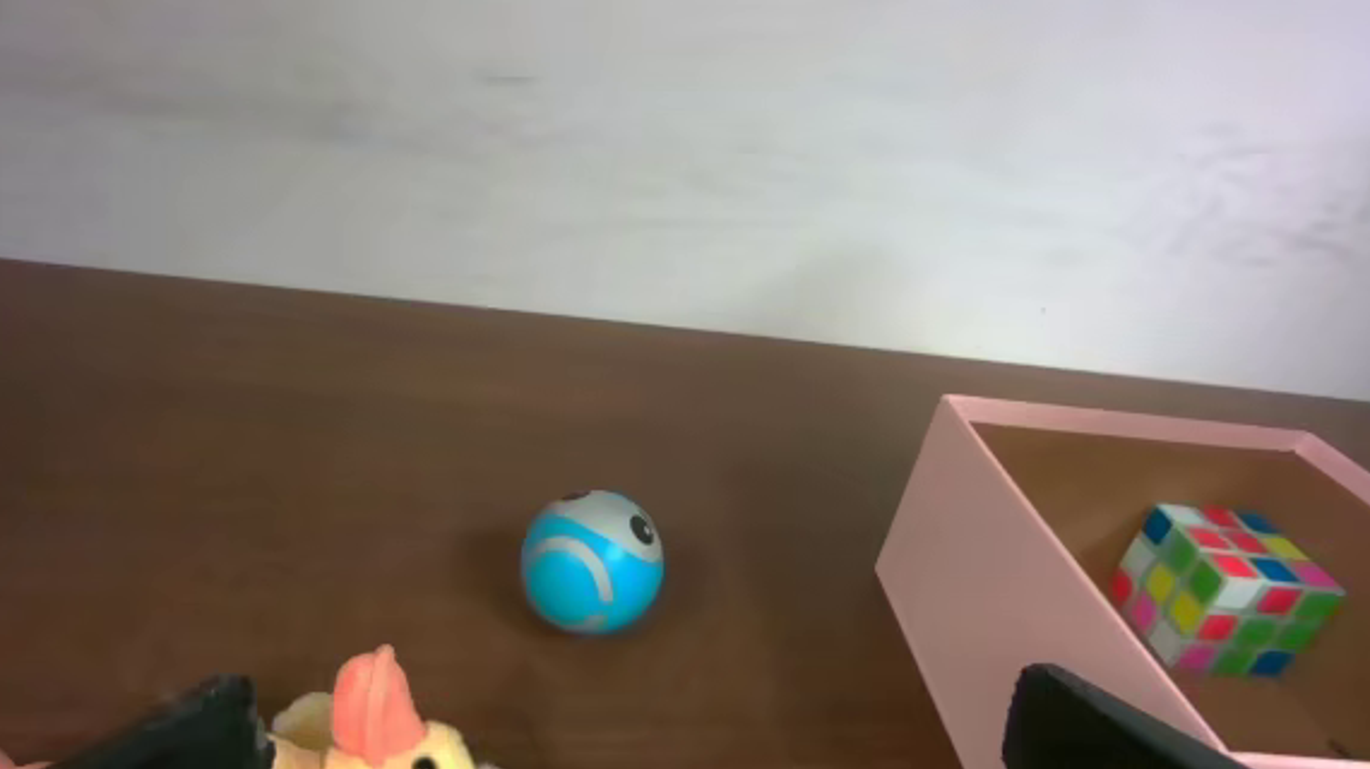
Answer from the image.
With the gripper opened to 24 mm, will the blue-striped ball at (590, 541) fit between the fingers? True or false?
False
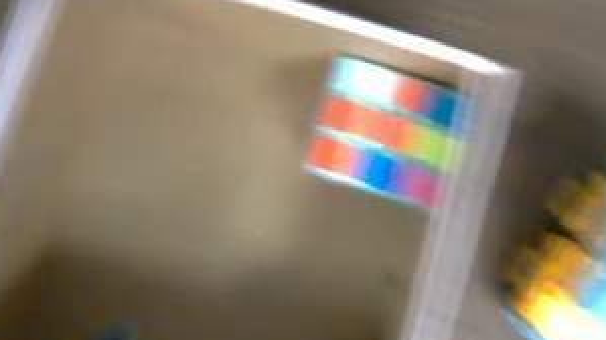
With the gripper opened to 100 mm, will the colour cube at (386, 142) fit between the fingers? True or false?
True
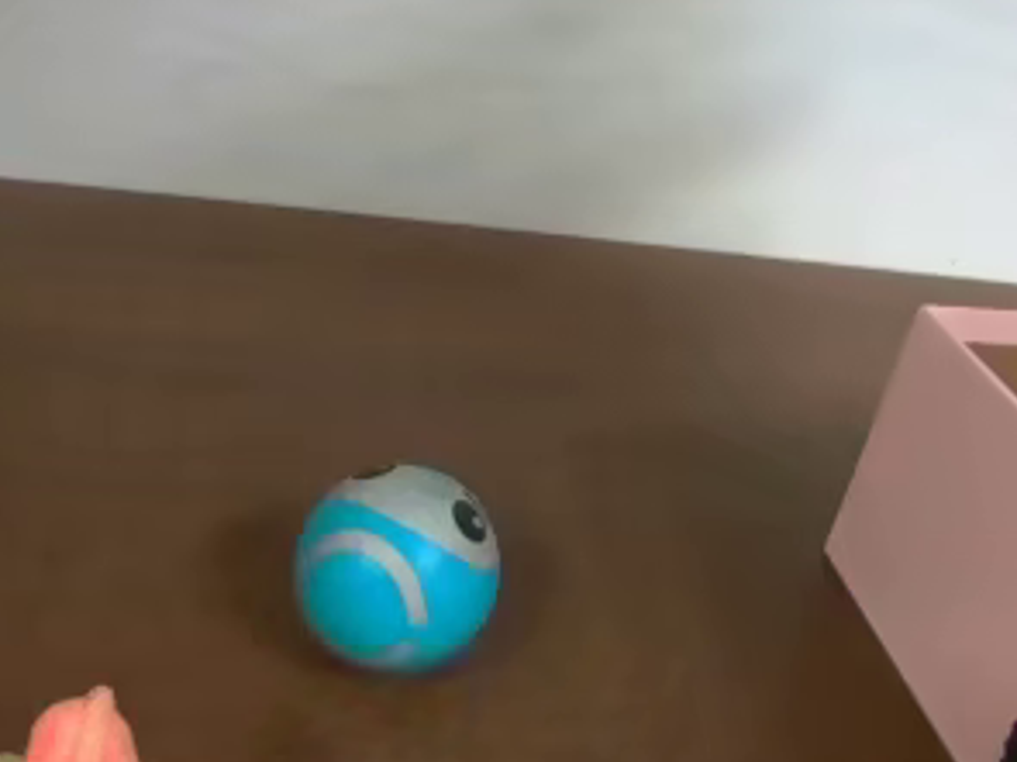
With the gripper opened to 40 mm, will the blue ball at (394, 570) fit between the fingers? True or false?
False
